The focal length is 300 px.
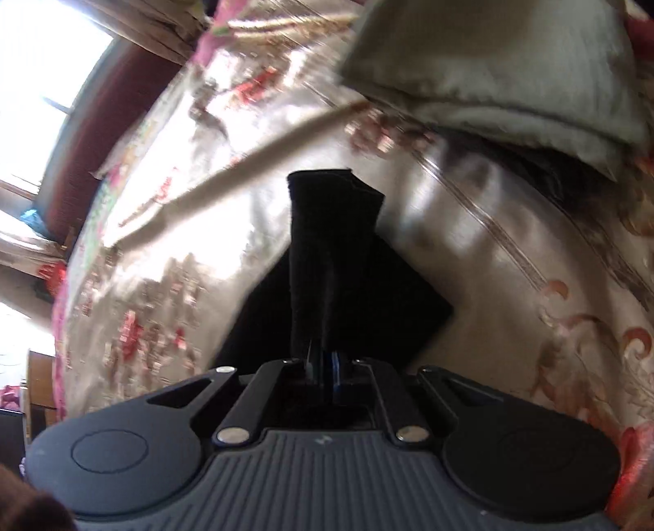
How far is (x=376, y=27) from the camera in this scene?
0.470ft

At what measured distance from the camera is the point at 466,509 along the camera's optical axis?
0.034 meters

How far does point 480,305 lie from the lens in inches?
5.89

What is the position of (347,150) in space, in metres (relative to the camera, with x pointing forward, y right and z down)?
(0.242, 0.021, -0.105)

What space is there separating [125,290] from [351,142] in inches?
18.22

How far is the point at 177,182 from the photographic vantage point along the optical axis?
453mm

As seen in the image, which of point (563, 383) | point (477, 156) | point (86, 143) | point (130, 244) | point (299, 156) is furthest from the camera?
point (86, 143)

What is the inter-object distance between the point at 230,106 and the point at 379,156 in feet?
1.091

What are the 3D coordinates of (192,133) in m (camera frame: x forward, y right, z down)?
(0.475, -0.235, -0.254)

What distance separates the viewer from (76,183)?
1.538 metres

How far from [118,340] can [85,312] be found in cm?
33.4

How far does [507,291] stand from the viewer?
14.3 centimetres

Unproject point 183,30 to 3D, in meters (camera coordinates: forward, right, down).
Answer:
(1.270, -0.853, -1.501)

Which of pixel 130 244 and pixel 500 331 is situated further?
pixel 130 244

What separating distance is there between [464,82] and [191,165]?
0.428 m

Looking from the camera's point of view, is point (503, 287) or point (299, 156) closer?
point (503, 287)

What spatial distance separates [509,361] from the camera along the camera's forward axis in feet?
0.435

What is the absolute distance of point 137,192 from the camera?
578mm

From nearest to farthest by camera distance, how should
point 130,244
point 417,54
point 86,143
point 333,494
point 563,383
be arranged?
point 333,494 → point 563,383 → point 417,54 → point 130,244 → point 86,143

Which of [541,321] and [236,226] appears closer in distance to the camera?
[541,321]

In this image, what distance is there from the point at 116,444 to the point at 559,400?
0.182m

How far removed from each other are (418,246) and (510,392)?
103 mm

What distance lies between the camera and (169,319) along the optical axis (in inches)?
13.39
